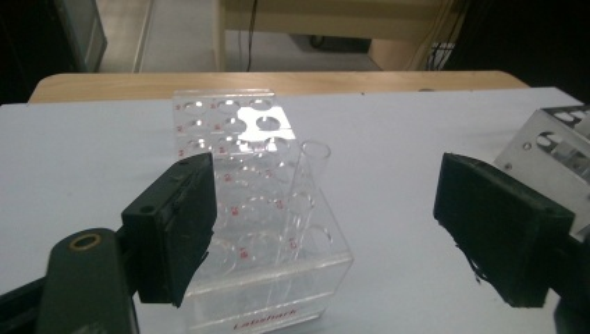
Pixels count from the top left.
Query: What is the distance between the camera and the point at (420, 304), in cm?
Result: roughly 21 cm
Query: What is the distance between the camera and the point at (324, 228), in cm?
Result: roughly 16 cm
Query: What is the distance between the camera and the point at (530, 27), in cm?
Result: roughly 113 cm
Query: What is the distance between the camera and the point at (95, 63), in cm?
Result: roughly 145 cm
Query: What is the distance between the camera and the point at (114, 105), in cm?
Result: roughly 32 cm
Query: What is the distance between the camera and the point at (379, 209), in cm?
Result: roughly 27 cm
